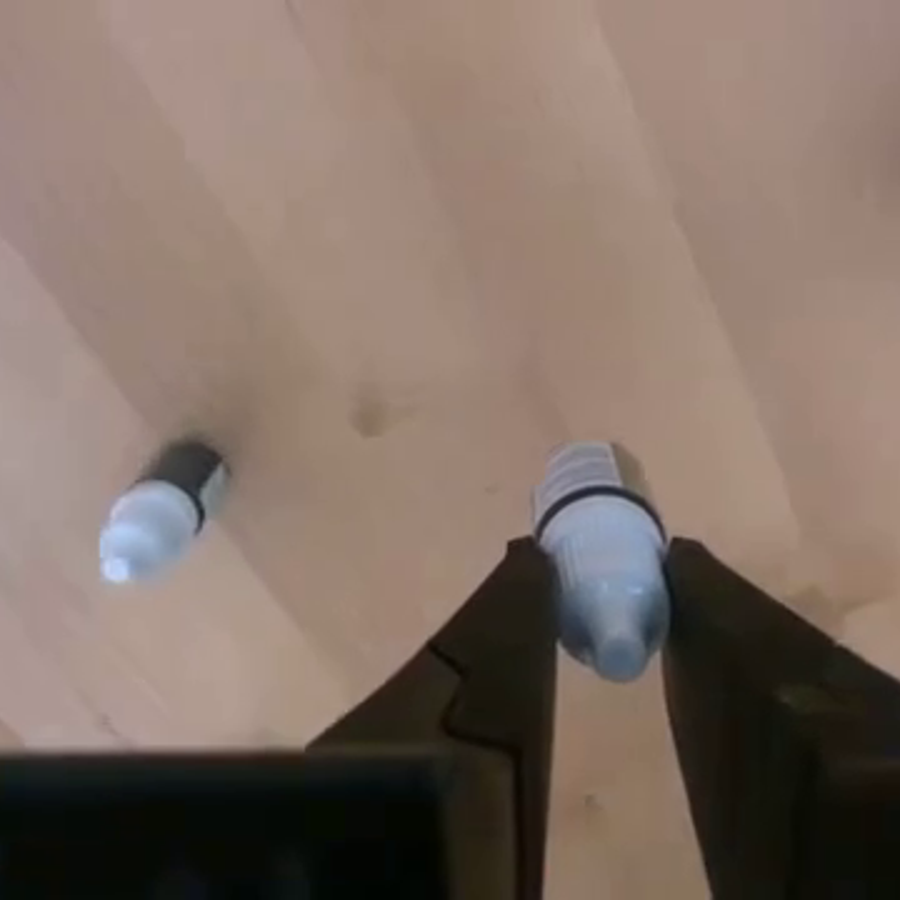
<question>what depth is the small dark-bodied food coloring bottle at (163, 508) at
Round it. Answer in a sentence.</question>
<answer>From the viewpoint of this photo, the small dark-bodied food coloring bottle at (163, 508) is 18 cm away.</answer>
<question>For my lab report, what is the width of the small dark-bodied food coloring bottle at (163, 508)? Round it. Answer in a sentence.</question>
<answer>The small dark-bodied food coloring bottle at (163, 508) has a width of 2 cm.</answer>
